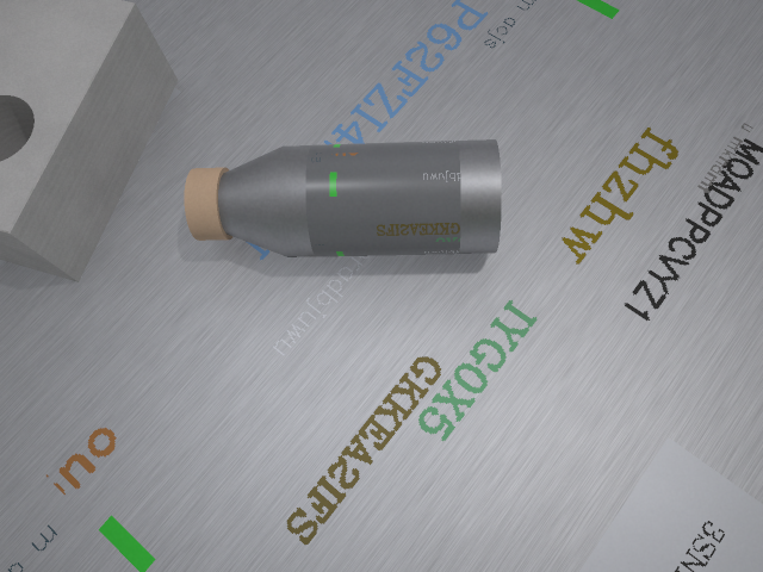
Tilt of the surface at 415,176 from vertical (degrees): 83
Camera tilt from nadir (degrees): 21
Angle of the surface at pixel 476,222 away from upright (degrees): 37
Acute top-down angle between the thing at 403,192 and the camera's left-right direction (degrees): 0
